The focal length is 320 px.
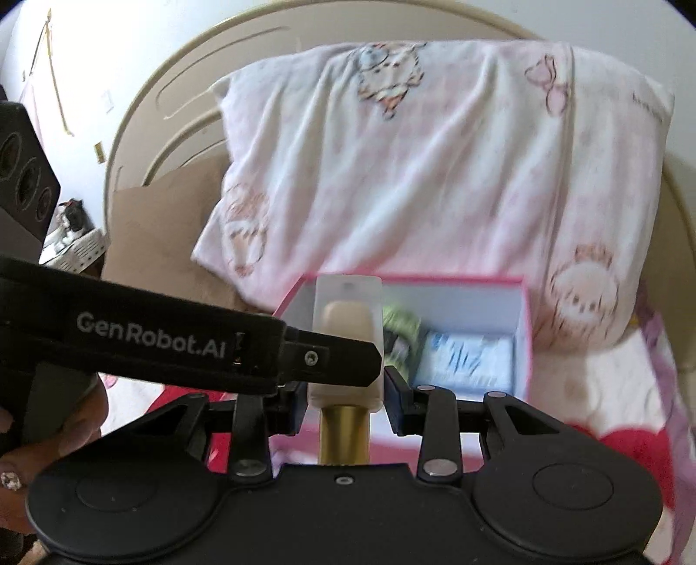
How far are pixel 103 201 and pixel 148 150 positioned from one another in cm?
39.2

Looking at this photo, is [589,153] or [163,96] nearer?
[589,153]

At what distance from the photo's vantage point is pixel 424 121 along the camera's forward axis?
0.312m

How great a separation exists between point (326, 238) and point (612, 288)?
36.0 centimetres

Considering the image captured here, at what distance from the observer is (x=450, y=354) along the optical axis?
36.9 centimetres

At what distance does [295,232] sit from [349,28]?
324 mm

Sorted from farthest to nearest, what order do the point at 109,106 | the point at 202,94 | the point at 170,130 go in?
the point at 109,106 → the point at 170,130 → the point at 202,94

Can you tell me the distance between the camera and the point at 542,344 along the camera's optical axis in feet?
1.138

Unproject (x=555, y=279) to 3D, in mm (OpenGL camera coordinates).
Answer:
(237, 28, -309)

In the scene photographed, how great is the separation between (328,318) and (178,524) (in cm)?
10.3

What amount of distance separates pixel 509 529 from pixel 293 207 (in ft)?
1.346

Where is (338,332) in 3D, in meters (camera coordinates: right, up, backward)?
(-0.002, -0.012, -0.132)

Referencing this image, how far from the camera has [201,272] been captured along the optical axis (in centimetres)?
51.9

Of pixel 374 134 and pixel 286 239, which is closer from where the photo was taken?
pixel 374 134

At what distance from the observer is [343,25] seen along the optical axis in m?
0.347

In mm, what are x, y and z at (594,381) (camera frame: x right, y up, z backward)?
(292, -91, -289)

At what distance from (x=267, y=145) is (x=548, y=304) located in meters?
0.401

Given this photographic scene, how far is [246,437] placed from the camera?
6.8 cm

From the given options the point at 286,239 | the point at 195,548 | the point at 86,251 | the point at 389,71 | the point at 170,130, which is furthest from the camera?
the point at 86,251

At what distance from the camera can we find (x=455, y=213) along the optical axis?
342 millimetres

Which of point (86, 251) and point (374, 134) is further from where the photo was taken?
point (86, 251)

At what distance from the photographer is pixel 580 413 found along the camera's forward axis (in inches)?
10.58

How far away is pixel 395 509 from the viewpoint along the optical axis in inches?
1.90
